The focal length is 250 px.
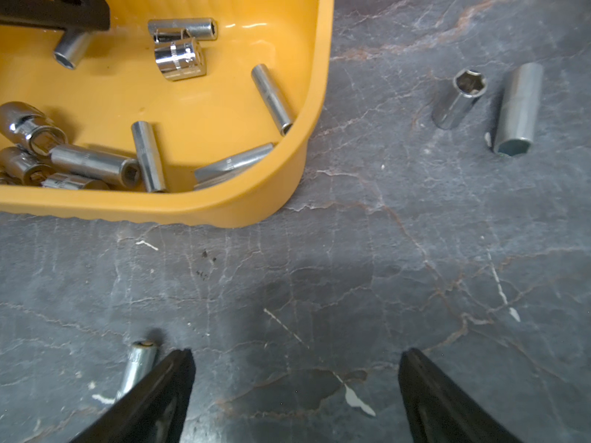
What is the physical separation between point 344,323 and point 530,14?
0.224 meters

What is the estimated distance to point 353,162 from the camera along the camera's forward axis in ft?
0.485

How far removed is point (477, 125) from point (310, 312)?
0.141 meters

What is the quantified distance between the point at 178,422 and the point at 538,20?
0.937 feet

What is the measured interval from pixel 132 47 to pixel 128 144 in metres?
0.077

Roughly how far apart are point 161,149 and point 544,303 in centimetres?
22.3

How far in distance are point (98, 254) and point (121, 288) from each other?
2.6cm

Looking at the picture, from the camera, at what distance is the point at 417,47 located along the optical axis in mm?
166

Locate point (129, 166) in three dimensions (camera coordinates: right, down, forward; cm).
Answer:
(-9.5, -3.0, 14.2)

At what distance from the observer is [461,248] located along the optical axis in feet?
0.425

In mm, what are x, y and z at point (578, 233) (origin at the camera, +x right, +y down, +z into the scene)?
(145, 6, 127)

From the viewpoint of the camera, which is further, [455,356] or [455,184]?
[455,184]

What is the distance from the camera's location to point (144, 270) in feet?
0.463

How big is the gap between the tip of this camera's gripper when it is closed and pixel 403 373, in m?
0.041

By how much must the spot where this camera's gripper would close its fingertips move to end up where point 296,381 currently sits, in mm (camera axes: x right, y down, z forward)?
(0, 22, 25)

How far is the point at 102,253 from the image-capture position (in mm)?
146

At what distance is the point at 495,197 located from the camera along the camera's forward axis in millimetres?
135

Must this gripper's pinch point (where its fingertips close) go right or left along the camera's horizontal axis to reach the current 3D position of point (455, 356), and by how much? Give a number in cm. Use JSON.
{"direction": "right", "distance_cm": 7.5}

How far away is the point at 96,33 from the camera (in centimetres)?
18.7

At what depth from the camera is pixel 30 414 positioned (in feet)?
0.413

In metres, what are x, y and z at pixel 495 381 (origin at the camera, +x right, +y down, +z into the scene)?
(0.091, 0.068, 0.113)

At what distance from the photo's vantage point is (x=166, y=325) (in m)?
0.132

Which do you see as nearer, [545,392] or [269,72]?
[545,392]

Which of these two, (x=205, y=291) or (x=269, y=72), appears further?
(x=269, y=72)

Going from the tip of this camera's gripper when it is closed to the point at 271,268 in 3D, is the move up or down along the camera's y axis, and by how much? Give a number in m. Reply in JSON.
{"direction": "up", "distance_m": 0.026}
